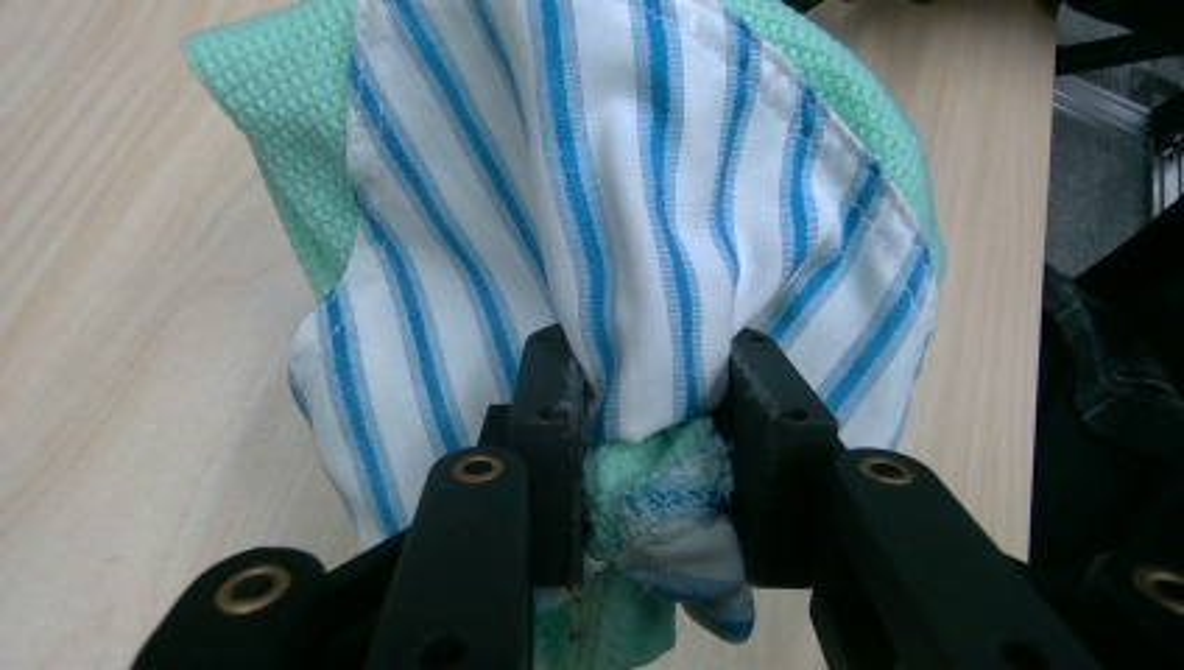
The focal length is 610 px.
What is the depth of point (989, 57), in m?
0.244
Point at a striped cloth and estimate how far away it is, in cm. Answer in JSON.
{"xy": [618, 188], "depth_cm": 8.7}
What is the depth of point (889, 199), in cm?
10.1
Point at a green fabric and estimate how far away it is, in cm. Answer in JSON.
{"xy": [269, 62], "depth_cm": 10.3}
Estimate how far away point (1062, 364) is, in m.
0.297
